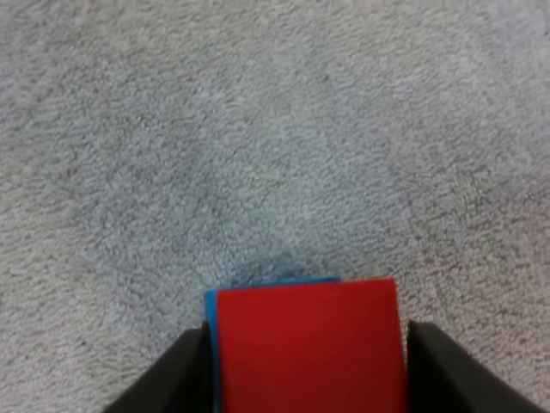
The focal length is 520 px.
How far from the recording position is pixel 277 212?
0.598 ft

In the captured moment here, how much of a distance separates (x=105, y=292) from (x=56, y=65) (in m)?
0.079

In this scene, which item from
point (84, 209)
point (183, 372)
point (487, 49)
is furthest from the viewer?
point (487, 49)

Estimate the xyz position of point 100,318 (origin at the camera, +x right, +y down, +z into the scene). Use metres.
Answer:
(-0.058, 0.034, 0.171)

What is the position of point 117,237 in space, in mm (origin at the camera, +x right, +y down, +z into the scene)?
(-55, 8, 175)

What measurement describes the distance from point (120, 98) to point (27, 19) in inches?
1.64

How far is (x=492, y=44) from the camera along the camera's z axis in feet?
0.656

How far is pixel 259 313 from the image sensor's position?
0.097m

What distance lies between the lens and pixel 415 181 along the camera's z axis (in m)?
0.190

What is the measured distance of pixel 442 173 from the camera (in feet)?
0.627

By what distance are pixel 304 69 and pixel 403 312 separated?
0.307ft

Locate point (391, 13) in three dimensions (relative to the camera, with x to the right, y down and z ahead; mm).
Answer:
(41, -75, 197)

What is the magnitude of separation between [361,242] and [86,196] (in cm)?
9.5

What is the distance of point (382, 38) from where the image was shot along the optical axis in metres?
0.195

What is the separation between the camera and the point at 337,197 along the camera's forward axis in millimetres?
185

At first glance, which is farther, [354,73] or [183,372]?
[354,73]

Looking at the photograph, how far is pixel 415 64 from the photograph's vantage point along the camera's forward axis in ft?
0.641

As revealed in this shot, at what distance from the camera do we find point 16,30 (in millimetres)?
180

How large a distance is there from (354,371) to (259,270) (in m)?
0.087

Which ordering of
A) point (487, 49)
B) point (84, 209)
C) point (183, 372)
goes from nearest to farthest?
1. point (183, 372)
2. point (84, 209)
3. point (487, 49)

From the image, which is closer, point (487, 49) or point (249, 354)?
point (249, 354)

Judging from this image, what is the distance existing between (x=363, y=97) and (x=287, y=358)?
0.122m

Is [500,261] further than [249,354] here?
Yes
